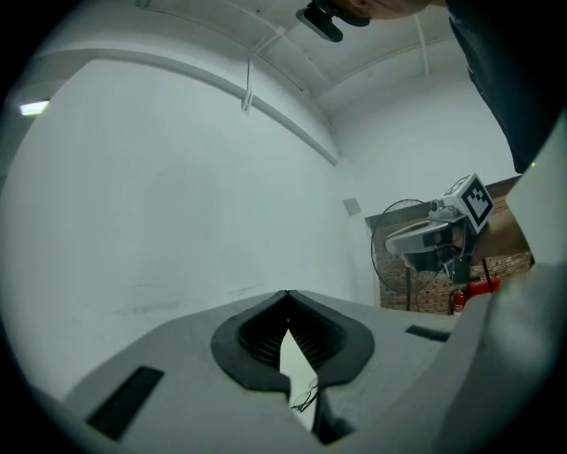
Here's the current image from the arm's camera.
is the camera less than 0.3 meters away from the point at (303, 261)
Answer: No.
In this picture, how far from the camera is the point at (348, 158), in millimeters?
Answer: About 1562 millimeters from the camera.
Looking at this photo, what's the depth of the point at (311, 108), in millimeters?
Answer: Close to 1354 millimeters.
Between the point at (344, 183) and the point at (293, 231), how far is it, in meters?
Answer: Roughly 1.152 meters.
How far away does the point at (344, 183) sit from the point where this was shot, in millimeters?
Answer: The point at (344, 183) sits about 1502 millimeters away.
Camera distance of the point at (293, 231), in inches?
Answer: The depth is 28.9 inches.
